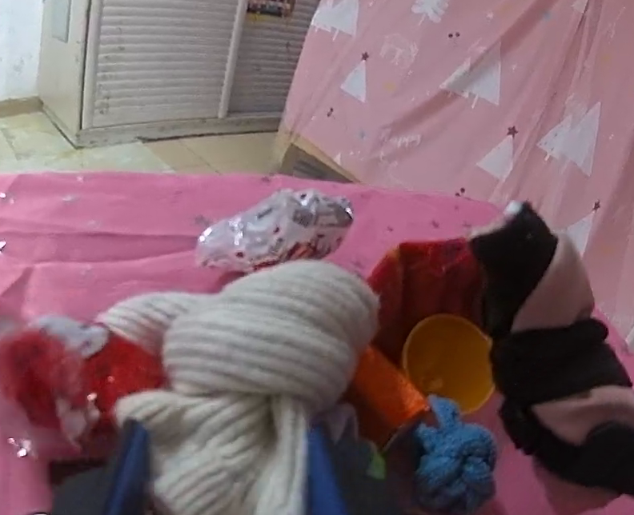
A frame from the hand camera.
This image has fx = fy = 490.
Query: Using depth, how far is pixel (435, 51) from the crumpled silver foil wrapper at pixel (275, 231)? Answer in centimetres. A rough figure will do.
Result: Straight line: 158 centimetres.
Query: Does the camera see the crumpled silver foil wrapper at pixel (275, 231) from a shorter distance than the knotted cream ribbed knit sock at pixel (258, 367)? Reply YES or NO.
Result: NO
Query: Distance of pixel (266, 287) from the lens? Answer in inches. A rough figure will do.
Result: The depth is 5 inches.
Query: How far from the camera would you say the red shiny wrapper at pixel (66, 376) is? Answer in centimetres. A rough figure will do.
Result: Depth: 11 centimetres.
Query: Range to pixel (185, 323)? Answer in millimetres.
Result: It's about 118 millimetres away.
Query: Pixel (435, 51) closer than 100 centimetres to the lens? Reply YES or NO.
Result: NO
